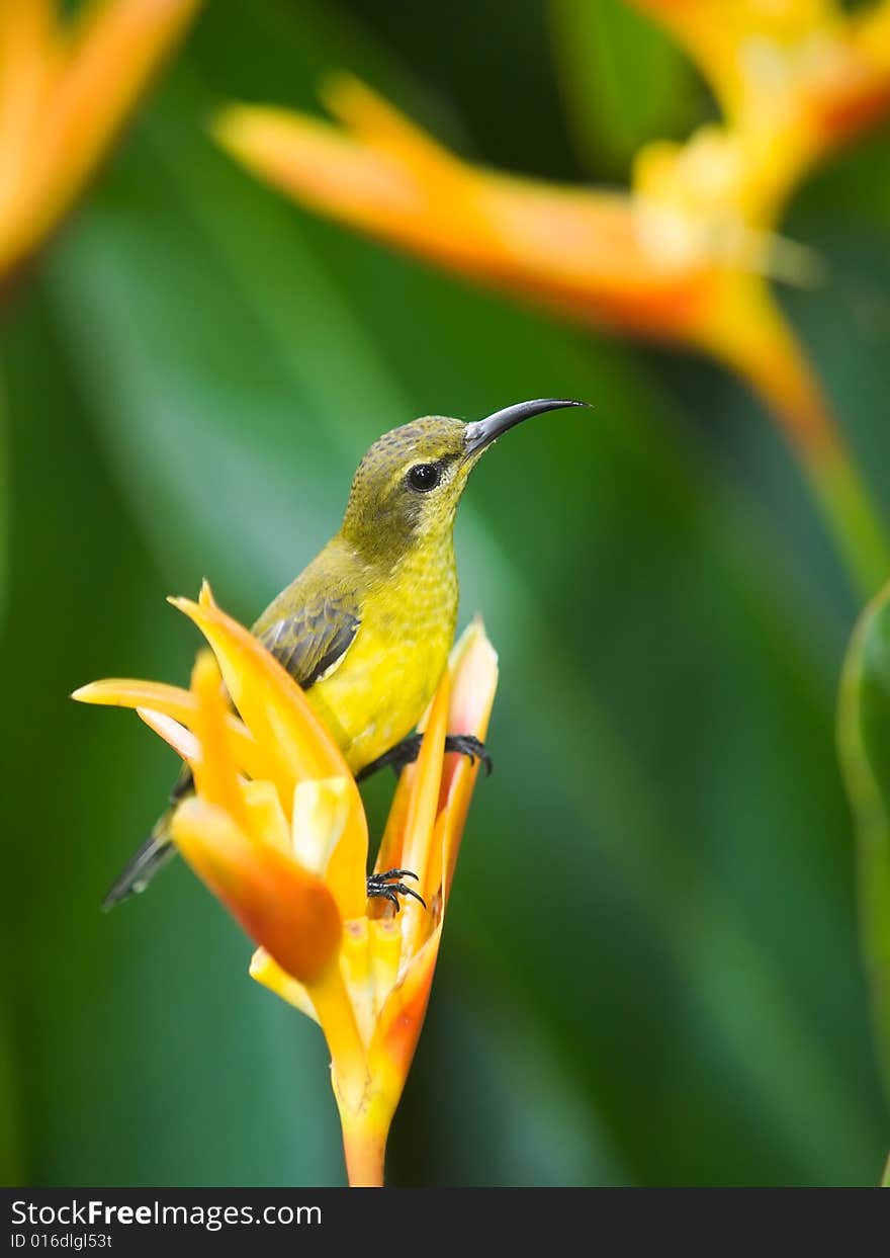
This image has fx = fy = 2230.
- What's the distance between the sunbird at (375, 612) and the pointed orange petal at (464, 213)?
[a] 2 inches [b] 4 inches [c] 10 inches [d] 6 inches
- [d] 6 inches
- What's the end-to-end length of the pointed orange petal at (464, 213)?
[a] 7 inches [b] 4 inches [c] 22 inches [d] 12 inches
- [b] 4 inches
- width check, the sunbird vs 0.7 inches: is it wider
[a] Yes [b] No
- [a] Yes
